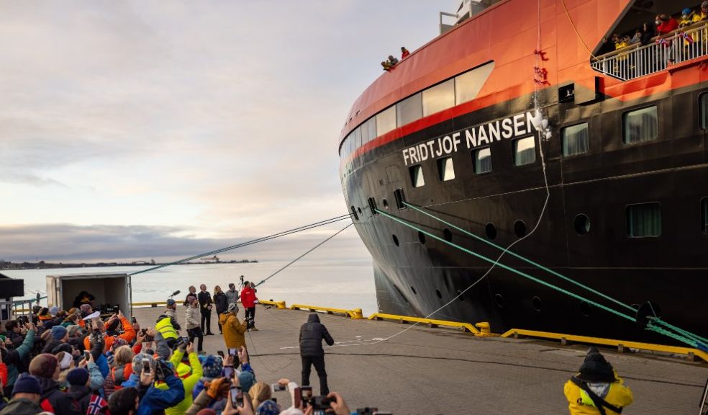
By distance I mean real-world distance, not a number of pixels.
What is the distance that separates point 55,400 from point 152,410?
0.79 m

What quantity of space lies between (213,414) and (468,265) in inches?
441

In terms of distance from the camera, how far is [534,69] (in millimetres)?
12008

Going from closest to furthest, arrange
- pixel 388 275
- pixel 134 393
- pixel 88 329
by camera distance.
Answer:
pixel 134 393 → pixel 88 329 → pixel 388 275

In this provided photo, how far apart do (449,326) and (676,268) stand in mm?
7163

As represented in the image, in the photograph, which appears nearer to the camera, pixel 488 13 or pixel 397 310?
pixel 488 13

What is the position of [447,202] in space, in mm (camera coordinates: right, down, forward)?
(2362, -118, 14602)

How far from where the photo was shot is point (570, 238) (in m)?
11.8

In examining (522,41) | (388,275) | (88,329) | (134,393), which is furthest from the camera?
(388,275)

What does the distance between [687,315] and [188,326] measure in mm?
10399

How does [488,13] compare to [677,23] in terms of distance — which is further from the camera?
[488,13]

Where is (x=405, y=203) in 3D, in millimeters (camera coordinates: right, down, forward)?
(1447, -111, 16328)

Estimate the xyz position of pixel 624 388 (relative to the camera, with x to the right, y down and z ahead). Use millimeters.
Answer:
(2304, 1543, 4949)

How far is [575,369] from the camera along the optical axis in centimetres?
1030

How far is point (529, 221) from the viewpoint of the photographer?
1252 cm

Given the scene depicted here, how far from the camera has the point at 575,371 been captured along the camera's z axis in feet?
33.1

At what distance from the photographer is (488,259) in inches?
543

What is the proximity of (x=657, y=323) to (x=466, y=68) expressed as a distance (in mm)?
6799

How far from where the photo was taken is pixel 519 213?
1273cm

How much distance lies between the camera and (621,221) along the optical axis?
10.9m

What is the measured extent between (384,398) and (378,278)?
17664 mm

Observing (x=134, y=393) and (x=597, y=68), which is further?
(x=597, y=68)

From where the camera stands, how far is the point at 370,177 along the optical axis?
60.0 ft
